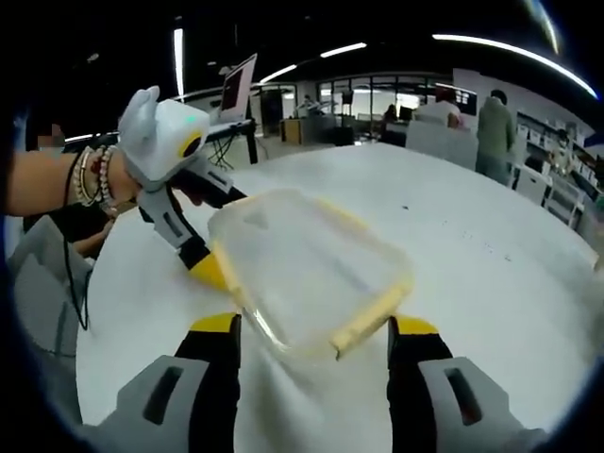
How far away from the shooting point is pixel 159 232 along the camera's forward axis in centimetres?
14.1

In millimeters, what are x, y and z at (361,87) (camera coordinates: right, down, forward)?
(1500, -4159, 4613)

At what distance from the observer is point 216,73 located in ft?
13.57

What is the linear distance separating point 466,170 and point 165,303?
990 mm

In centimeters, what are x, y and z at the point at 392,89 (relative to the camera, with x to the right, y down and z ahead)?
(224.2, -386.6, 415.6)

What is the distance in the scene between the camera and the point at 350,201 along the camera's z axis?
36.0 cm

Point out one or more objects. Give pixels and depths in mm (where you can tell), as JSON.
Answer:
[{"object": "stand", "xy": [241, 90], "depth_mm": 548}, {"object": "container", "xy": [302, 269]}, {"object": "yellow latch", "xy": [363, 321]}]

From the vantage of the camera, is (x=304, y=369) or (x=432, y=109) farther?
(x=432, y=109)

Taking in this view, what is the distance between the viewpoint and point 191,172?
0.18 meters

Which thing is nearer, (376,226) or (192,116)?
(192,116)

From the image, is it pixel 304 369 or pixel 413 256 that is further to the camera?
pixel 413 256

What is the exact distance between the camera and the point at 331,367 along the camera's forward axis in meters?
0.13

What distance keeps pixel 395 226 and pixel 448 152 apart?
39.26 inches

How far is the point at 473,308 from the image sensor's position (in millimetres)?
150

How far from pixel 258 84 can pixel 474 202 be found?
6.71 m

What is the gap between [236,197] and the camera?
8.59 inches

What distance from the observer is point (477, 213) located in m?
0.31

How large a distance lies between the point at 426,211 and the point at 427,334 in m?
0.30
